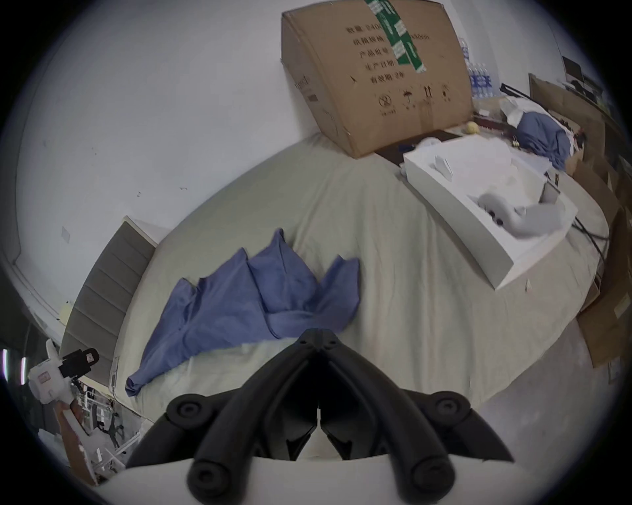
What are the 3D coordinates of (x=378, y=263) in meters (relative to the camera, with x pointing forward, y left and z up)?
(0.263, -0.091, -0.015)

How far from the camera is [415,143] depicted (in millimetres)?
436

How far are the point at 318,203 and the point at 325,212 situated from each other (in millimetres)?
43

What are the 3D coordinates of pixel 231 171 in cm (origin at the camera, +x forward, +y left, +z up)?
(102.2, 52.5, 50.4)

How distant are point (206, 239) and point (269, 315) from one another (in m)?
0.503

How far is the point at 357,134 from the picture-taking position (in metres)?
0.467

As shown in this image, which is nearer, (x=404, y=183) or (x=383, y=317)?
(x=383, y=317)

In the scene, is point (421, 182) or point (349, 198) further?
point (349, 198)

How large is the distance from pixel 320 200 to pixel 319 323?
0.293 metres

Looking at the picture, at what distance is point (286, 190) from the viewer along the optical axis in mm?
558

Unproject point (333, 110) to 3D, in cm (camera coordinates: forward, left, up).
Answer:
(44.2, -5.1, 41.4)

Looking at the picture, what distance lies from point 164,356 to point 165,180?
1.161 meters

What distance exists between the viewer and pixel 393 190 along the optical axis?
13.81 inches

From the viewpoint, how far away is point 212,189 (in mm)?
1067

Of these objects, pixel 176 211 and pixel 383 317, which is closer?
pixel 383 317

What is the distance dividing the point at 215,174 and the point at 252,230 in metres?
0.819

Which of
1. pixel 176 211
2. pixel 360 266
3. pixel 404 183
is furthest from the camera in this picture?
pixel 176 211

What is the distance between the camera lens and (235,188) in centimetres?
86.9

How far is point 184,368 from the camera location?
0.280m

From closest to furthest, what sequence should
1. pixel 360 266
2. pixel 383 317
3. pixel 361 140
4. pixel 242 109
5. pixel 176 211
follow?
pixel 383 317
pixel 360 266
pixel 361 140
pixel 242 109
pixel 176 211

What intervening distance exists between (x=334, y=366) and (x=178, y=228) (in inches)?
52.22

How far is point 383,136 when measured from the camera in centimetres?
47.5

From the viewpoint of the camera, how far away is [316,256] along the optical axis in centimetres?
32.2
